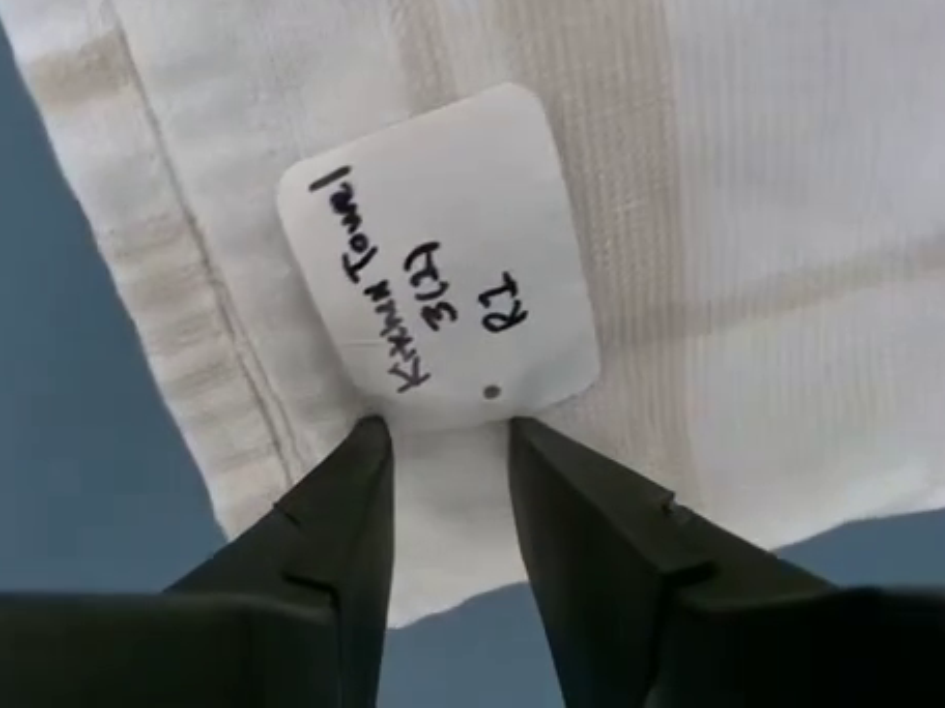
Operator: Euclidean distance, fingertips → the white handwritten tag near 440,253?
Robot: 3.4 centimeters
